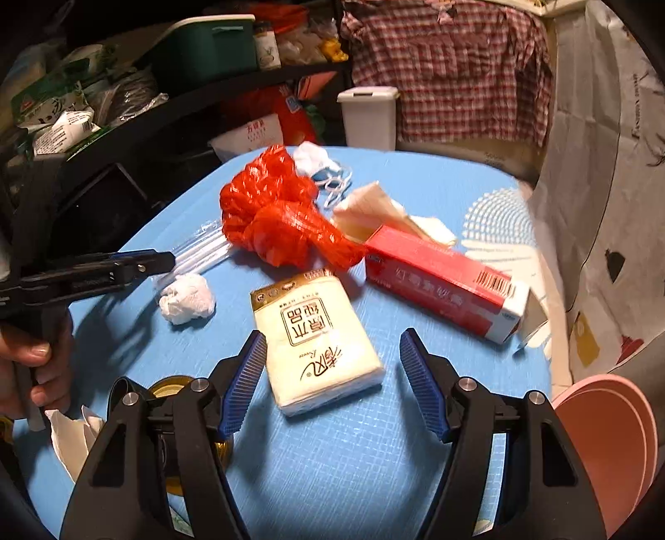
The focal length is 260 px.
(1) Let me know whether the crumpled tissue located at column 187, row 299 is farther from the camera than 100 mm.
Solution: yes
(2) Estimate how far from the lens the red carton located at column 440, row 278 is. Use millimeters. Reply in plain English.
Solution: Looking through the camera, the red carton located at column 440, row 278 is about 131 mm away.
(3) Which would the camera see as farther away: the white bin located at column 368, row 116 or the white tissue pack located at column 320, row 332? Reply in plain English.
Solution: Between the white bin located at column 368, row 116 and the white tissue pack located at column 320, row 332, the more distant from the lens is the white bin.
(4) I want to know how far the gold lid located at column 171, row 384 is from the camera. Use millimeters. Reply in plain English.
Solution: The distance from the camera to the gold lid located at column 171, row 384 is 128 mm.
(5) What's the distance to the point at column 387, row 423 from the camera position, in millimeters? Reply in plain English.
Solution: The z-distance from the camera to the point at column 387, row 423 is 110 mm.
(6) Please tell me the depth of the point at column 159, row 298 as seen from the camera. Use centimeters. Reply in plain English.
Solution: The point at column 159, row 298 lies at roughly 18.8 cm from the camera.
